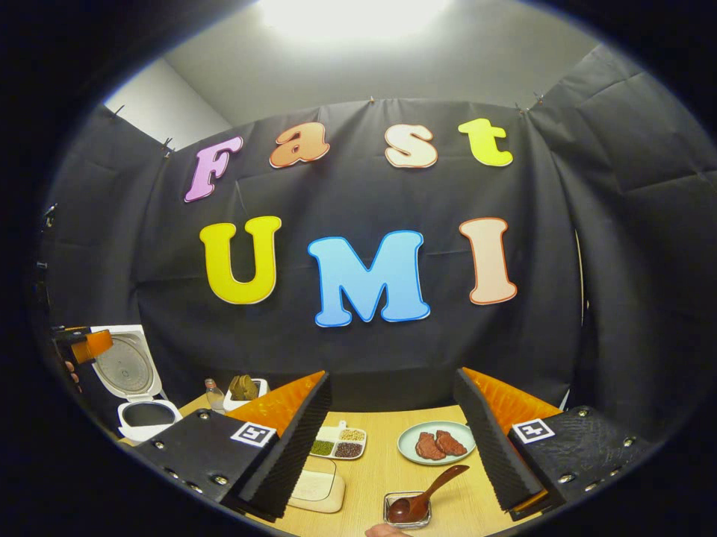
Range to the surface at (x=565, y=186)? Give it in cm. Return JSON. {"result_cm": 65.0}
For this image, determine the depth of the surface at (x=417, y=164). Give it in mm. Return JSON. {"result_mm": 759}
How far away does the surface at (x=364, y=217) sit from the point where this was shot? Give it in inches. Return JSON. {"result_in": 29.5}
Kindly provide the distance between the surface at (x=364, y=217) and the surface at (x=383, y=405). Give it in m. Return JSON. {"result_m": 0.714}
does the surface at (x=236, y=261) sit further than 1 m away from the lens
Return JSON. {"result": false}
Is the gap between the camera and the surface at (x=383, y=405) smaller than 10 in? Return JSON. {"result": false}
